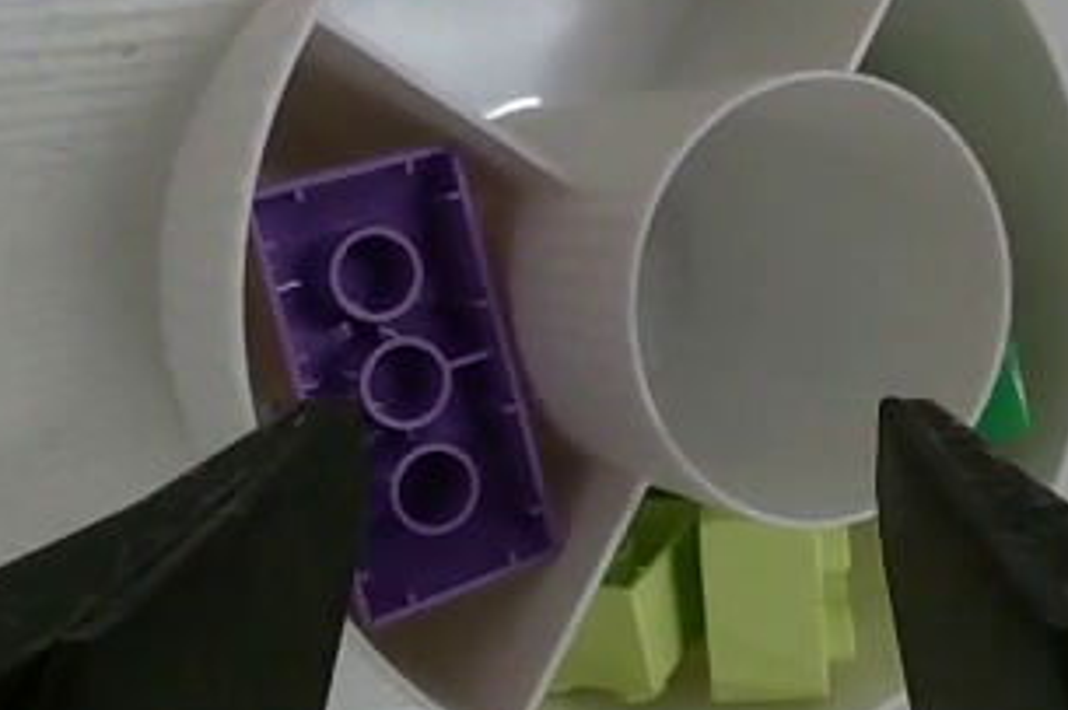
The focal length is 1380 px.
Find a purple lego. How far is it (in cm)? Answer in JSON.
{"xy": [414, 382], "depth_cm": 20.0}
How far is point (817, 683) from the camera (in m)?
0.223
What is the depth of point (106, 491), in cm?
25.3
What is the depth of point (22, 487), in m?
0.246
